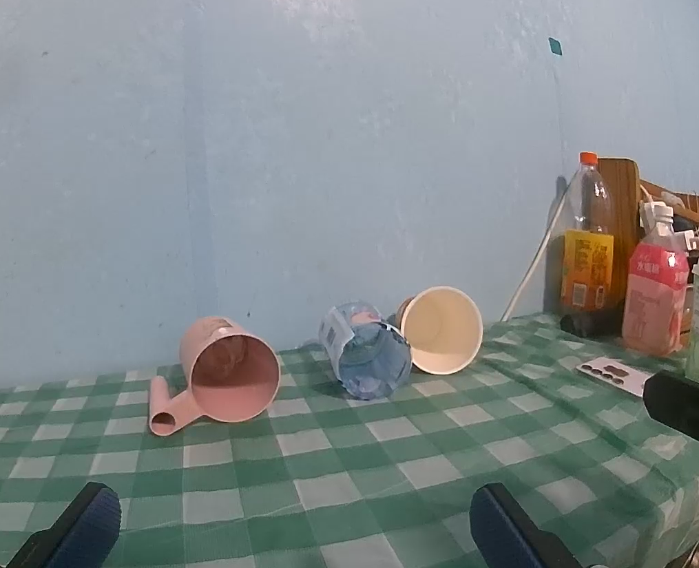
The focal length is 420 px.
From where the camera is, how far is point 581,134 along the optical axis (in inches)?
25.15

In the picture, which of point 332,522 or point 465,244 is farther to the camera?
point 465,244

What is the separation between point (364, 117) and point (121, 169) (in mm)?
284

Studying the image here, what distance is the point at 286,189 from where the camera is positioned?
469 mm

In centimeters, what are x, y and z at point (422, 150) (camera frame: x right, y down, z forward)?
(9.6, -17.4, 52.6)

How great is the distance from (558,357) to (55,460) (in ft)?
1.680

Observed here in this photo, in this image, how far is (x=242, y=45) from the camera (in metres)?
0.422

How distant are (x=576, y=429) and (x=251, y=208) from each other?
0.387 m

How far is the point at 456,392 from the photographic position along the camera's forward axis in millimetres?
372

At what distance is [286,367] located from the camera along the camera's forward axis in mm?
432

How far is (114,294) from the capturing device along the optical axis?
0.410m

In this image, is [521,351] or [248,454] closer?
[248,454]

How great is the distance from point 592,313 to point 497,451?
38.3 cm

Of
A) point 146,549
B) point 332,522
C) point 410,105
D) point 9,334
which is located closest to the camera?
point 146,549

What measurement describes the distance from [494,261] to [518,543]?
0.555 m

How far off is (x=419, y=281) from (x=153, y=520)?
1.416ft

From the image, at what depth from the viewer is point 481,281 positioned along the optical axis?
0.590 meters

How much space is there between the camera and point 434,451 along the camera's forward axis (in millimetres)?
276

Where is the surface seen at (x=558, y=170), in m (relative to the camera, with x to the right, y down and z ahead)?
(0.347, -0.198, 0.625)

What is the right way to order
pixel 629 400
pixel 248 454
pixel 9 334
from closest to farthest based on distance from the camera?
pixel 248 454 < pixel 629 400 < pixel 9 334

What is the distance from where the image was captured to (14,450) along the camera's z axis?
0.786ft

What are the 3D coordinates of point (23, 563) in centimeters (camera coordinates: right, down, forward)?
(-6.2, 5.2, 5.0)

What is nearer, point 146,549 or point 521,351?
point 146,549
